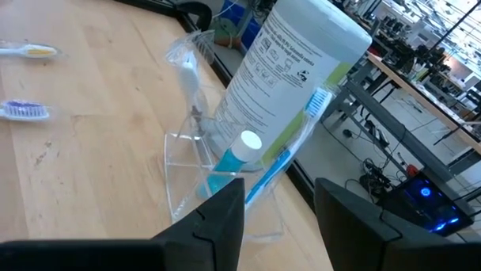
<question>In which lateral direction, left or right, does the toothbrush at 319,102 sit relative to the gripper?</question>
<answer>Right</answer>
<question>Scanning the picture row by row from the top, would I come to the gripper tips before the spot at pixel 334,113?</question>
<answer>No</answer>
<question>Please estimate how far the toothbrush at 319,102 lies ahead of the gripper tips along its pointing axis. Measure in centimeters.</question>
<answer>12.9 cm</answer>
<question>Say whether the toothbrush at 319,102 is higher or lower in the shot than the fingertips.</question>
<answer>Higher</answer>
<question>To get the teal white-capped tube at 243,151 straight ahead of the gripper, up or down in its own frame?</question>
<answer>Down</answer>
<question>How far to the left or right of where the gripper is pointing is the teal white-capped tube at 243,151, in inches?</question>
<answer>0.8 in to the left</answer>
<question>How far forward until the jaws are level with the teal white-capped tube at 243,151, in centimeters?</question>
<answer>11.7 cm</answer>
